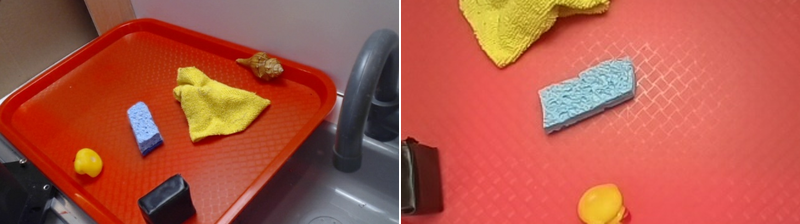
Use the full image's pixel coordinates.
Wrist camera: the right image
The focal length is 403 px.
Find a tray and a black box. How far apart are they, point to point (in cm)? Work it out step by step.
Tray: pixel (781, 92), depth ≈ 31.6 cm
Black box: pixel (412, 175), depth ≈ 29.3 cm
Gap across the image ≈ 29.0 cm
Depth gap = 31.6 - 29.3 = 2.3 cm
Distance = √(gap across the image² + depth gap²) = √(29.0² + 2.3²) = 29.1 cm
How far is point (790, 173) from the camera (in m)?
0.311
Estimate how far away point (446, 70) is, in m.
0.323
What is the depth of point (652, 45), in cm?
32.1
